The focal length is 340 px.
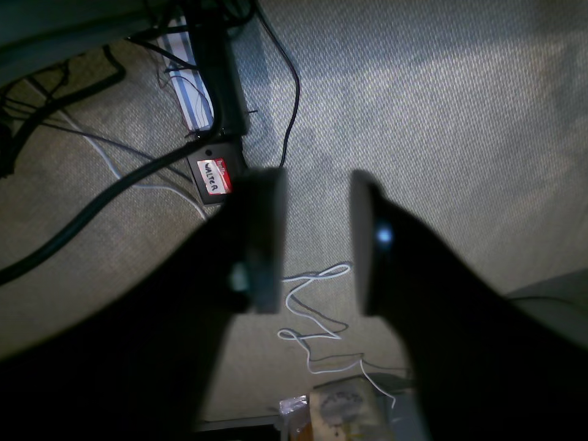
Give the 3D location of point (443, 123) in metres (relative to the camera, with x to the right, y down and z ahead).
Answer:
(0.109, -0.071, 0.238)

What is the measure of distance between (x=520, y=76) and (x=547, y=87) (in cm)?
2.4

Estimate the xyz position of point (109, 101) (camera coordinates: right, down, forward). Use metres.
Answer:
(-0.124, -0.080, 0.233)

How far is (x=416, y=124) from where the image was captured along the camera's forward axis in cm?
23.9

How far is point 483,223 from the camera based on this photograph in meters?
0.287

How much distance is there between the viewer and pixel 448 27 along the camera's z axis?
0.203 m

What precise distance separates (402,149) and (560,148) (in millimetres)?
127

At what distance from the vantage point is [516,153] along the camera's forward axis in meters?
0.252

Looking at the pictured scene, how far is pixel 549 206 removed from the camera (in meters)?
0.280

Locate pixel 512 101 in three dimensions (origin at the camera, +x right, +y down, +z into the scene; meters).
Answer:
(0.156, -0.085, 0.230)

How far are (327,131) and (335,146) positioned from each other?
0.043ft

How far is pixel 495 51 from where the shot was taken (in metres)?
0.211

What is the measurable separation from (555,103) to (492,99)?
4.9 centimetres

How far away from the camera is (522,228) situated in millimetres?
292

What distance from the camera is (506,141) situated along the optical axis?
0.247 meters

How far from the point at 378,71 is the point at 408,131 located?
0.049 m

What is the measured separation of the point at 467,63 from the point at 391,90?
5.2cm

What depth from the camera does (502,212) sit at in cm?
28.2
